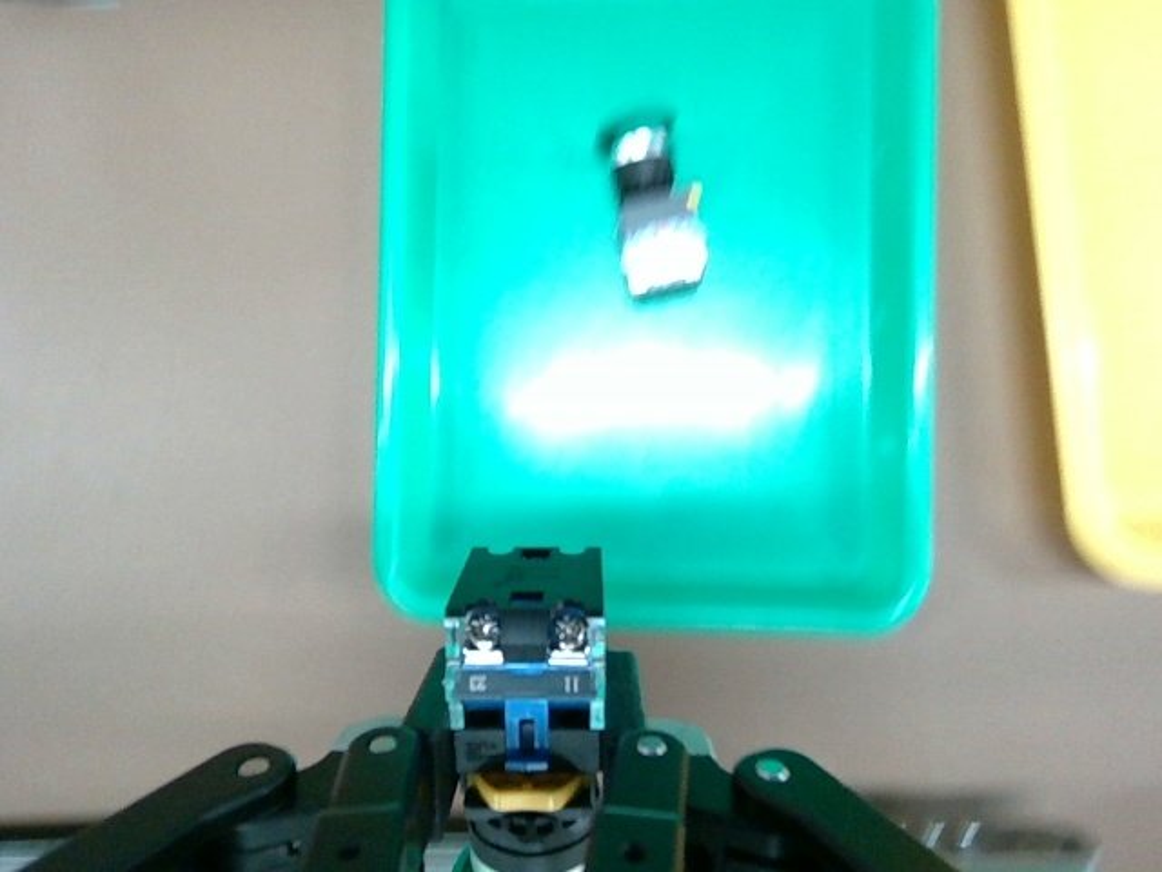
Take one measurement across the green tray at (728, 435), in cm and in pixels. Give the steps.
True size ≈ 25.1 cm
Edges: (382, 311), (932, 316)
Apparent size = √((932 - 382)² + (316 - 311)²) = 550 px
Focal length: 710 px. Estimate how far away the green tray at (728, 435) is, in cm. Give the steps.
Distance from the camera = focal length · true size / apparent size = 710 · 25.1 / 550 = 32.4 cm
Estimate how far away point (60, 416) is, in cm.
36.3
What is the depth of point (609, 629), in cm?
34.3
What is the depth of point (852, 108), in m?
0.338
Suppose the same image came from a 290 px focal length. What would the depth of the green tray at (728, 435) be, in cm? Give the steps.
Distance from the camera = focal length · true size / apparent size = 290 · 25.1 / 550 = 13.2 cm
